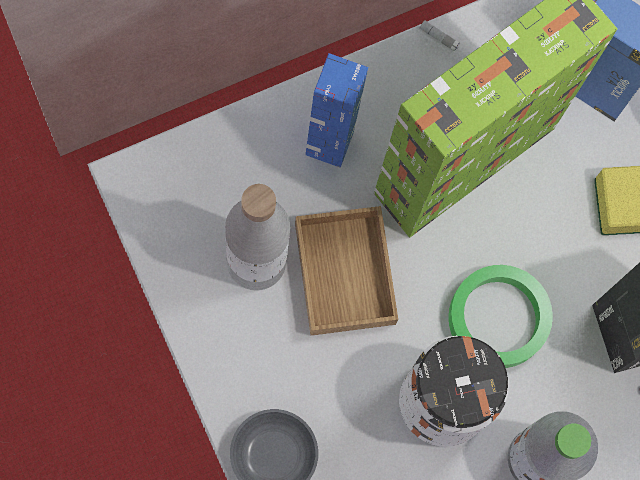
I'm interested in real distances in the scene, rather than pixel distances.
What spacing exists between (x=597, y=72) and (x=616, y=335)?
0.860 feet

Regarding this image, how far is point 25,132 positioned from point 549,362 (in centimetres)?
128.3

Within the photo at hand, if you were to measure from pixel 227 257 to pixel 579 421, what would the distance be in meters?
0.37

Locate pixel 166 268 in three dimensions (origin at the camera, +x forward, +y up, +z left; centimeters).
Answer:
(153.3, -2.9, 15.4)

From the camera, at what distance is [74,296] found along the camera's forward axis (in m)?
2.48

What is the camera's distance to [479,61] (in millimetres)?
1304

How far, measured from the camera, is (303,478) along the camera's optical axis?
4.837ft

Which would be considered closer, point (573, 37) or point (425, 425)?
point (573, 37)

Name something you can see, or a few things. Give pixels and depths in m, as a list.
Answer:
- box (489, 109): 1.294 m
- jar (453, 391): 1.377 m

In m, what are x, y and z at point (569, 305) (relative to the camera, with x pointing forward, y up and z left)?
(1.544, -0.066, -0.253)

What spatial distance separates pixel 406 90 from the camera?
1.59m

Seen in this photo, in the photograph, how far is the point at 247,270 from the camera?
4.760 ft

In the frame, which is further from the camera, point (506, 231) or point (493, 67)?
point (506, 231)

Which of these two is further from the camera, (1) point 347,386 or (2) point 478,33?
(2) point 478,33

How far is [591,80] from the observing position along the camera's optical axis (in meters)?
1.54

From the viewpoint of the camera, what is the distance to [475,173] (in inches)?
58.20

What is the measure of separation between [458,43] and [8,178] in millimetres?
1144

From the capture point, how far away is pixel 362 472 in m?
1.49
